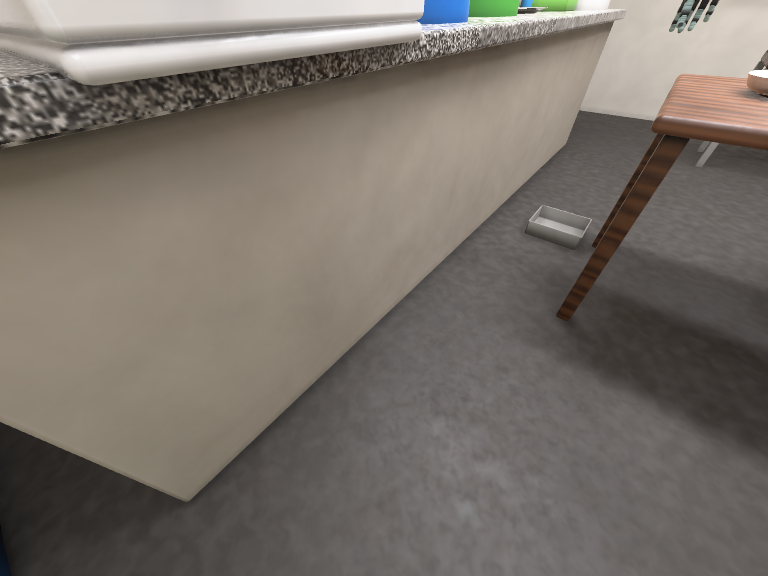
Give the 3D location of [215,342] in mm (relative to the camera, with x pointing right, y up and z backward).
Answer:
(-344, -111, -597)

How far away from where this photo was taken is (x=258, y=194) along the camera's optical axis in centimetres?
53.0

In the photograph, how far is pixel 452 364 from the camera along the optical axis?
1.028 meters

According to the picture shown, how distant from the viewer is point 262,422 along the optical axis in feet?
2.775

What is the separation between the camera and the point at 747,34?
2457 millimetres

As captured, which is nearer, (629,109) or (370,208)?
(370,208)

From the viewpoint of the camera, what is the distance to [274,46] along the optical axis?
0.365 m

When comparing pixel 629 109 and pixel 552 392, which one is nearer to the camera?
pixel 552 392

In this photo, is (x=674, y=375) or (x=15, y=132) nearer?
(x=15, y=132)

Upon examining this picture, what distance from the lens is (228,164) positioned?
468mm

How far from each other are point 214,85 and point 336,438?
0.854 meters

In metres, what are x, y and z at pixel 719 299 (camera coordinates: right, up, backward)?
(1.416, -0.049, -1.234)

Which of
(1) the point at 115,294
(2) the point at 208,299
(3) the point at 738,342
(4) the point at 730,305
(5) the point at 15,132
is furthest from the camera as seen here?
(4) the point at 730,305

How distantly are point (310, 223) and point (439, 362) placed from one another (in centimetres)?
66.3

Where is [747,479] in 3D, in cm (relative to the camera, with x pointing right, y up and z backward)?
(95.8, -50.5, -77.1)

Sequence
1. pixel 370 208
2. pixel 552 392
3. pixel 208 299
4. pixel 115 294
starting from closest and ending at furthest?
1. pixel 115 294
2. pixel 208 299
3. pixel 370 208
4. pixel 552 392

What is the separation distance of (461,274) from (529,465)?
0.791 meters

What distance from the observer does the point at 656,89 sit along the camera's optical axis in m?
2.943

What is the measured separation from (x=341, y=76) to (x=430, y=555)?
101.1 cm

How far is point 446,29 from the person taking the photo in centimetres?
66.5

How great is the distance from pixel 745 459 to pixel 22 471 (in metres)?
1.991

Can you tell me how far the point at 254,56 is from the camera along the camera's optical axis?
35.4cm

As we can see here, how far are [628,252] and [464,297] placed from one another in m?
0.935
